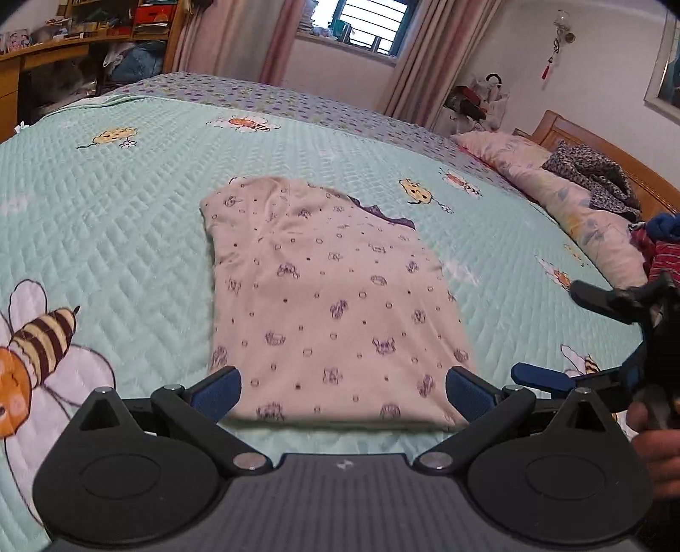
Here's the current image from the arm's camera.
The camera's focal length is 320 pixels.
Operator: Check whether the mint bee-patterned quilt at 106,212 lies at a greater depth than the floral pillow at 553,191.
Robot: No.
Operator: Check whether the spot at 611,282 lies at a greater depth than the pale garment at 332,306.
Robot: Yes.
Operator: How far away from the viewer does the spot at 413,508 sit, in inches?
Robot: 2.0 inches.
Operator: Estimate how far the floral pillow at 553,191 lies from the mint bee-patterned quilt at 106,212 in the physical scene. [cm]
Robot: 141.7 centimetres.
